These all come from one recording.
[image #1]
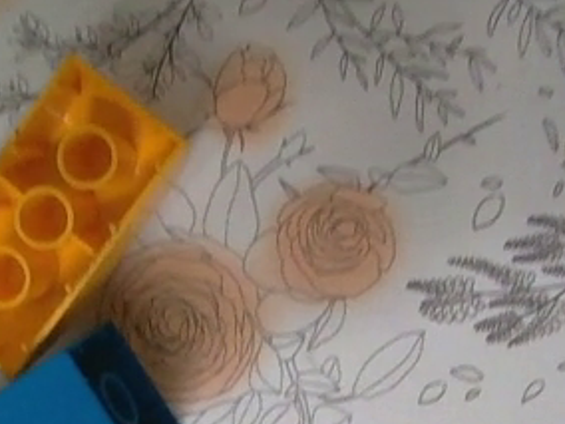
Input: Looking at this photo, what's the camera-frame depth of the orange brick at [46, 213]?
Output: 16.5 centimeters.
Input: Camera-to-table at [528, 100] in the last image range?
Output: 17.4 centimeters.
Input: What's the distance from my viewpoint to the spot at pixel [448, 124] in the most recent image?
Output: 17.5 centimeters.
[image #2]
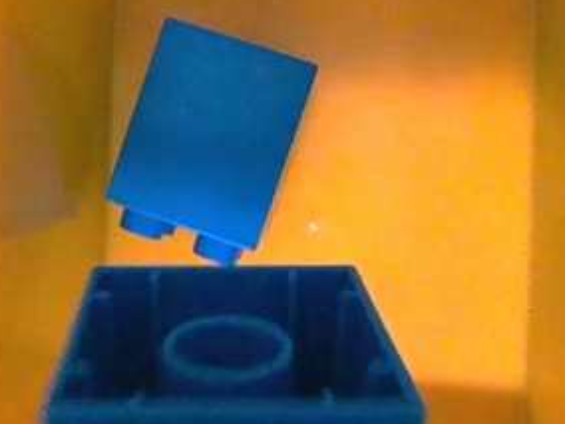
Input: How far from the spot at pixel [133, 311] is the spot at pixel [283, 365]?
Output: 2.2 centimeters.
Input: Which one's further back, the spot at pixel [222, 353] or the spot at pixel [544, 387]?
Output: The spot at pixel [544, 387].
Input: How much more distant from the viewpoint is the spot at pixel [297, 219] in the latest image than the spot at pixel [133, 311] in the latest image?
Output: 9.3 centimeters.
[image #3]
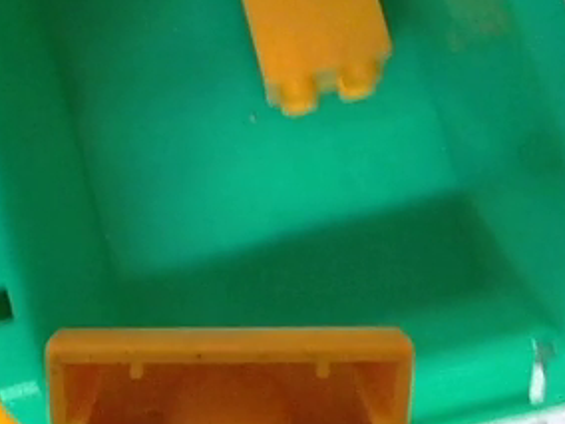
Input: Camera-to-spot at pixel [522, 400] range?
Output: 18.5 centimeters.
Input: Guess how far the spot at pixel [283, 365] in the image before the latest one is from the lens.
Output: 7.7 centimeters.
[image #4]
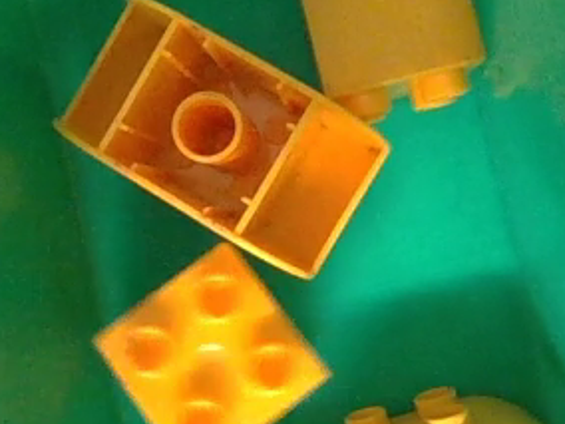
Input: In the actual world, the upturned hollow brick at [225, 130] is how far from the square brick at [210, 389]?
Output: 4.9 centimeters.
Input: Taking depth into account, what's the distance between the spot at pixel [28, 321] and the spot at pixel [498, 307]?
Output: 10.4 centimeters.
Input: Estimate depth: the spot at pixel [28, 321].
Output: 14.3 centimeters.
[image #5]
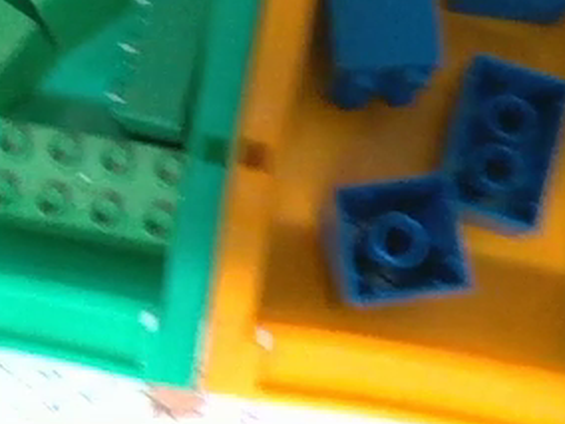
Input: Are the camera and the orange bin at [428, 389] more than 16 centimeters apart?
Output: Yes.
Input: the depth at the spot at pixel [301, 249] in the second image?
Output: 18.2 centimeters.
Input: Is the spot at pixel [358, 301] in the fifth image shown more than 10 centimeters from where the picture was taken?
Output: Yes.
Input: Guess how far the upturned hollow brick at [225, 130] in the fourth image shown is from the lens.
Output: 15.2 centimeters.
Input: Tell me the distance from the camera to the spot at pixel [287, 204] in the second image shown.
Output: 18.2 centimeters.
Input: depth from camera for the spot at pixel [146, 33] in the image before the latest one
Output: 15.6 centimeters.
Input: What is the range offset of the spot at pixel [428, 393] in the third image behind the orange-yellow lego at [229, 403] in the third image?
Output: 10.4 centimeters.
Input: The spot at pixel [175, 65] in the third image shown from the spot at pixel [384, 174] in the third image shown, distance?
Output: 6.6 centimeters.
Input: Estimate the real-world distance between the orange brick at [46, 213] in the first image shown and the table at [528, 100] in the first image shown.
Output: 10.8 centimeters.
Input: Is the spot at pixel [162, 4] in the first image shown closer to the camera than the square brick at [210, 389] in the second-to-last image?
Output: No.
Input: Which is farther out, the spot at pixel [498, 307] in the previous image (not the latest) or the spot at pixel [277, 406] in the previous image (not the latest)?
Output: The spot at pixel [498, 307] in the previous image (not the latest).
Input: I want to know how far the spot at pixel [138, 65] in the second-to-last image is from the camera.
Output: 15.8 centimeters.
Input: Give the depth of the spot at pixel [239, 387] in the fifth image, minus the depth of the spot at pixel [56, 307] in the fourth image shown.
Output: 5.1 centimeters.
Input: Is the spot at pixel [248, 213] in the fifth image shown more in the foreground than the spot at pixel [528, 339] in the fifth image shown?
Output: Yes.
